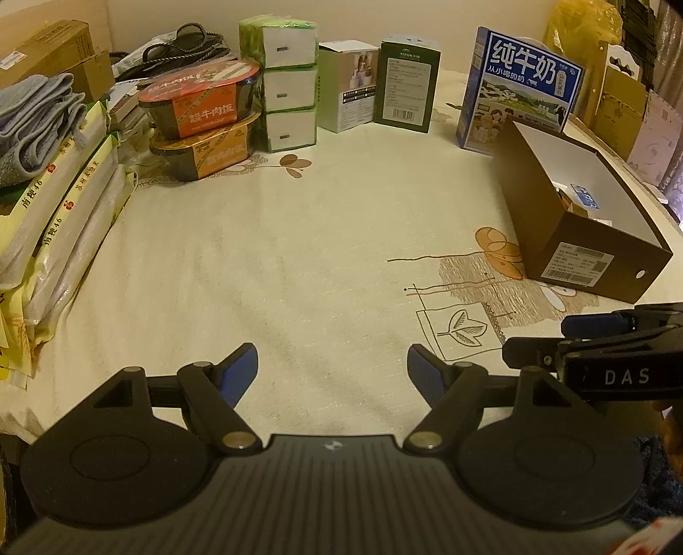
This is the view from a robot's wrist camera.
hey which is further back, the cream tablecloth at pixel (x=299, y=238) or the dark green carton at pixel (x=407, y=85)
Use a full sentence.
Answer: When the cream tablecloth at pixel (x=299, y=238) and the dark green carton at pixel (x=407, y=85) are compared by camera distance, the farther is the dark green carton.
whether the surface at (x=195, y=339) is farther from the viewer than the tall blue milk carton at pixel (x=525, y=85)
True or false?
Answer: False.
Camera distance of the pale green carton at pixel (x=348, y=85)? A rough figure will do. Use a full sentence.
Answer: The pale green carton at pixel (x=348, y=85) sits 57 cm from the camera.
